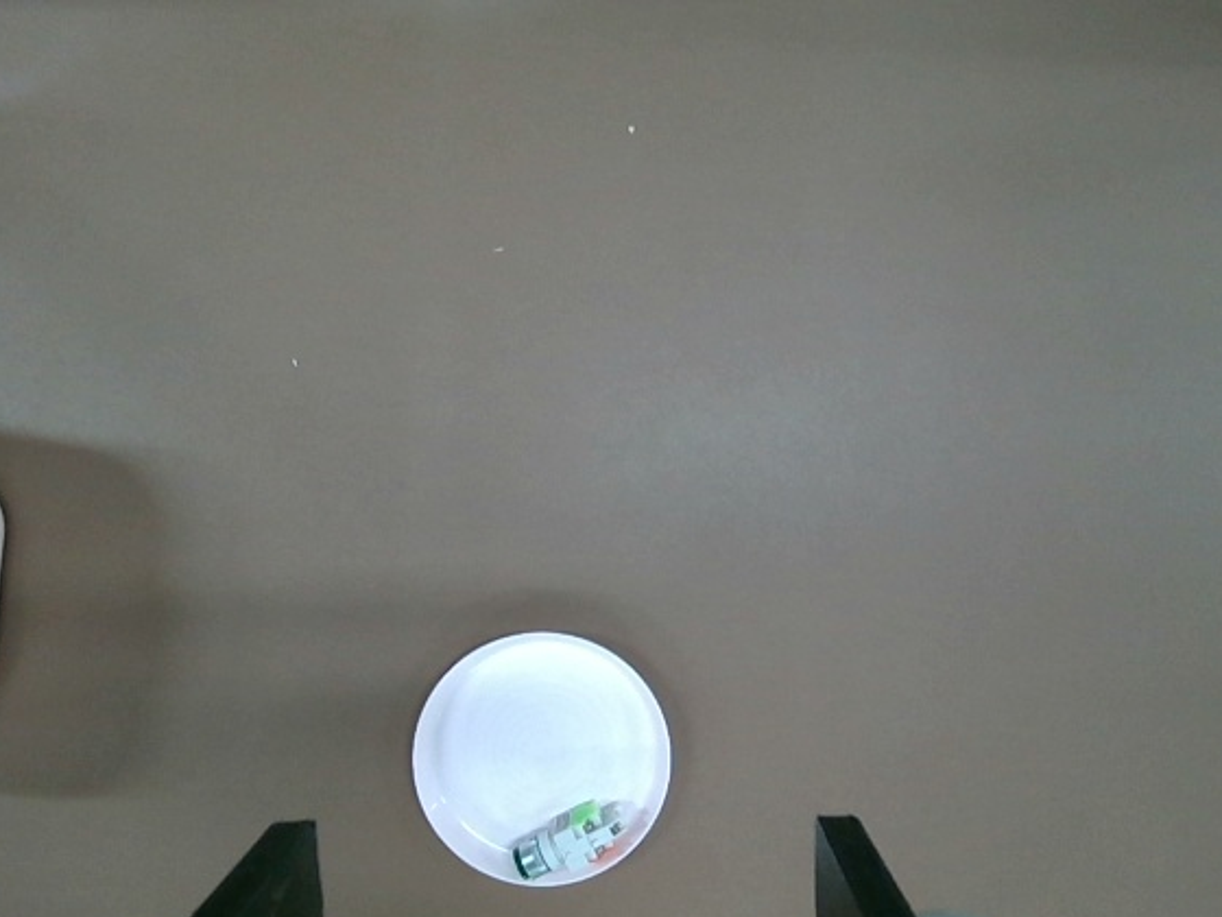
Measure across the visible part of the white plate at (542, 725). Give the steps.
Actual span ≈ 18.4 cm
Edge pixels: (413, 759), (668, 759)
Apparent span = 668 - 413 = 255 px
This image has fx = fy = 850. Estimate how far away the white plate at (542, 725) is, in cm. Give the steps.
Depth = focal length × actual span / apparent span = 850 × 18.4 / 255 = 61.3 cm
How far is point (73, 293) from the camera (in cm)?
60.0
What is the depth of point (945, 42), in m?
0.609
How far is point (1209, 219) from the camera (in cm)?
61.8
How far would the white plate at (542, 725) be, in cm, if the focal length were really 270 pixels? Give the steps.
Depth = focal length × actual span / apparent span = 270 × 18.4 / 255 = 19.5 cm
